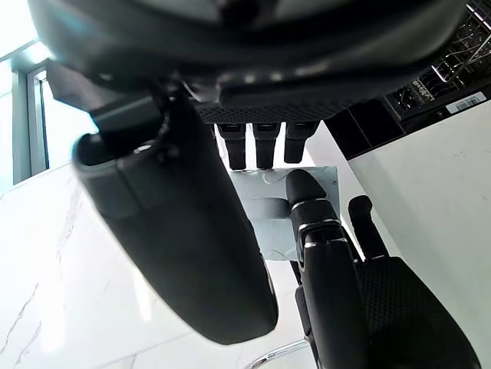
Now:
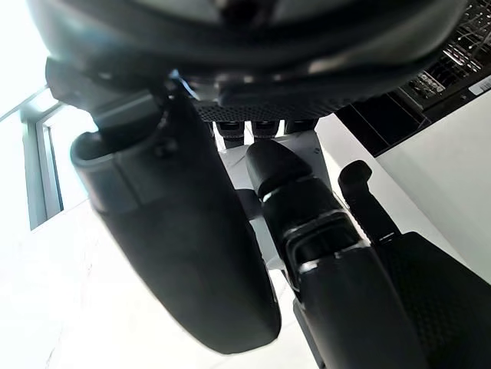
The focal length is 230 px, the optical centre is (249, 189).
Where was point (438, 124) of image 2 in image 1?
[412, 136]
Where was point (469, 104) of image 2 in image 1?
[444, 120]
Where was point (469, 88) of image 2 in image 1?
[447, 106]
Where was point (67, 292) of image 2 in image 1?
[46, 248]
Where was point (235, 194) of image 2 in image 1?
on the gripper
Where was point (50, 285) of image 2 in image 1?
[30, 239]
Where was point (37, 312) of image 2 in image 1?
[16, 263]
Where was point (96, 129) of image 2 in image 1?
on the gripper
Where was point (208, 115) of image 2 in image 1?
on the gripper
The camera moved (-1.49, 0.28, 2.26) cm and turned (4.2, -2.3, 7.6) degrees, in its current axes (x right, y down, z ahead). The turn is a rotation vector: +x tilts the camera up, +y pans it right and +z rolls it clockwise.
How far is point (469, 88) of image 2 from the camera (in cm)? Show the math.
In image 1: (447, 106)
Lens distortion: too large to triangulate
Estimated depth ≈ 30.8 cm
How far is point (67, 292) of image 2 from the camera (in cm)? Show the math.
In image 1: (46, 248)
Lens distortion: small
Corrected for the turn = (46, 248) rotated by (-4.2, 2.3, -7.6) degrees = (67, 290)
Shift in y = 290 - 292 = -2 px, too small to triangulate
Estimated depth ≈ 63.4 cm
